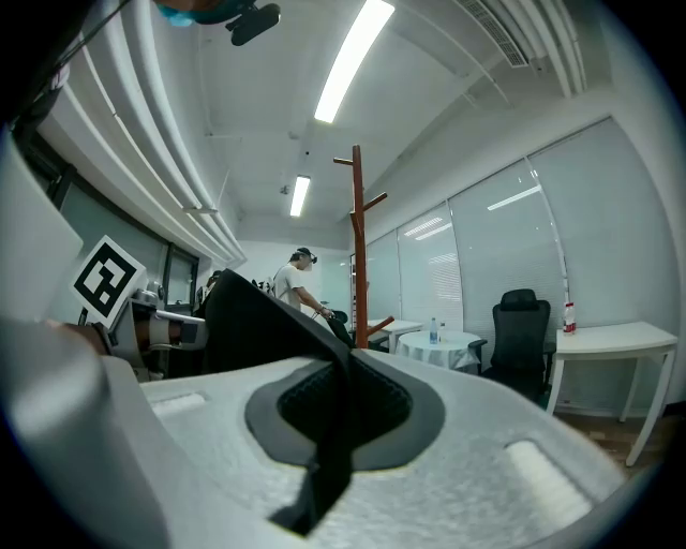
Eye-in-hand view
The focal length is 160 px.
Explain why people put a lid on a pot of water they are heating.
A lid traps heat and steam, so the water boils sooner.
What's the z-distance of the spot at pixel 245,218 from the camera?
383 cm
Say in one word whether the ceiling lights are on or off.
On
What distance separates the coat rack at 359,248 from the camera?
49 cm
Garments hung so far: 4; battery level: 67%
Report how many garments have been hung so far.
So far, 4 garments have been hung.
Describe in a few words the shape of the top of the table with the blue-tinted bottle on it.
Round
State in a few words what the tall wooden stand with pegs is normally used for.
Hanging coats and hats
